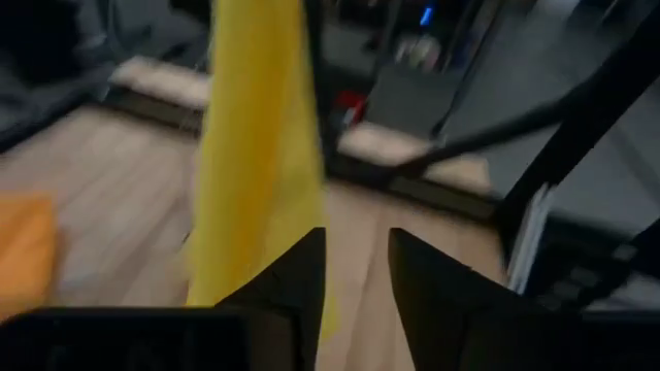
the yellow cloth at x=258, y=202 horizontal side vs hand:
Left
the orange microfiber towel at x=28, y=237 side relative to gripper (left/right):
Left
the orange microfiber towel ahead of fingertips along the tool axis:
208 millimeters
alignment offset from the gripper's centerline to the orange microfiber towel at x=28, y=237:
Left by 328 millimeters, then down by 110 millimeters
